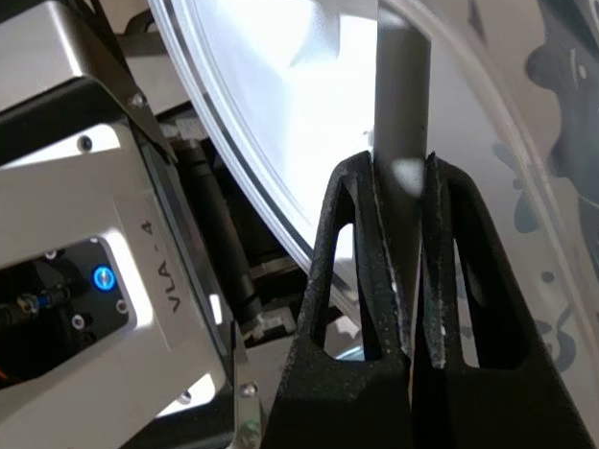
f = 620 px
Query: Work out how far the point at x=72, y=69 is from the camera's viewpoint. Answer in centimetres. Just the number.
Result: 39.8
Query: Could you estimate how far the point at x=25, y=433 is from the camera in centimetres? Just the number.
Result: 26.8
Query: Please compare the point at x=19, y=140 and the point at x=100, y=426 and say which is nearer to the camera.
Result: point at x=100, y=426
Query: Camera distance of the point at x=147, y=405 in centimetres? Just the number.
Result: 34.8
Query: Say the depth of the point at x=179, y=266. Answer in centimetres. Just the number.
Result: 42.4
